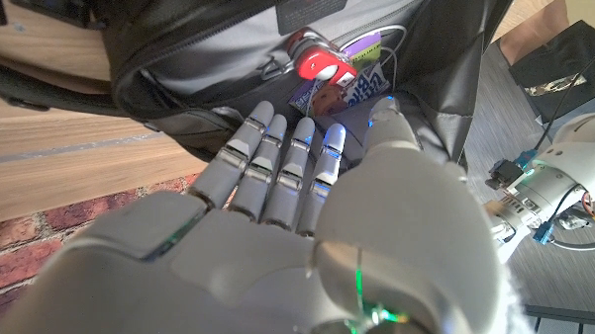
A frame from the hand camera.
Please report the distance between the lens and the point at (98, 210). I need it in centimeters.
52.4
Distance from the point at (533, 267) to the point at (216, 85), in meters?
2.143
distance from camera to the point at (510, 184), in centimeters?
31.6
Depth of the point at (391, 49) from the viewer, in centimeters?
32.6
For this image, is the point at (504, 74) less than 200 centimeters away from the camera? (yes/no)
yes
